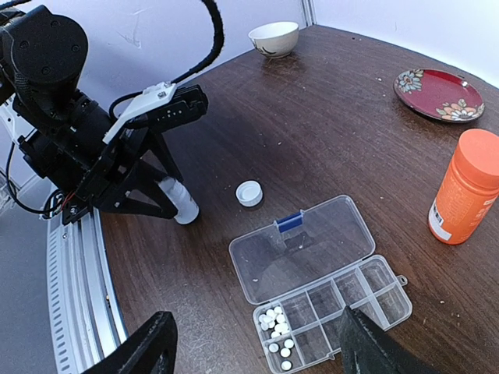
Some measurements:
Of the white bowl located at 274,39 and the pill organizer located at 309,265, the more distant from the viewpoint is the white bowl.
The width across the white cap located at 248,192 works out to three centimetres.
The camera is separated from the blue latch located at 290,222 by twenty-five centimetres.
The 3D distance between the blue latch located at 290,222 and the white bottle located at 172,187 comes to thirteen centimetres.
